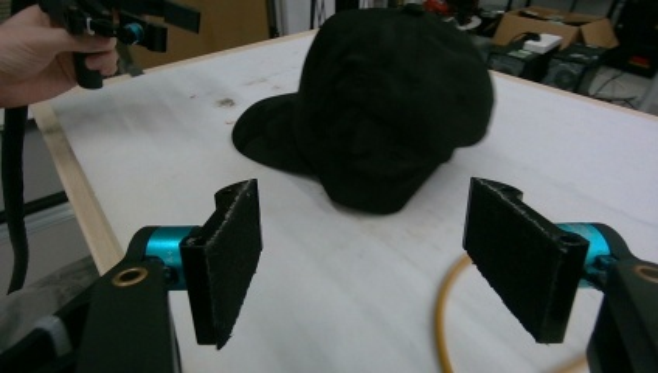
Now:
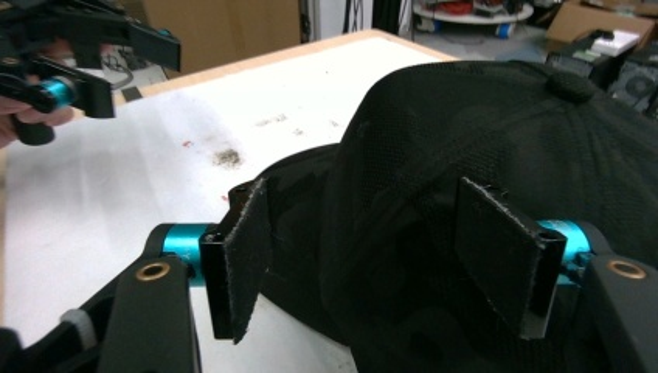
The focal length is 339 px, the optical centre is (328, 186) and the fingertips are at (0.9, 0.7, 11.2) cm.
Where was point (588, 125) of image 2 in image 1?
[420, 24]
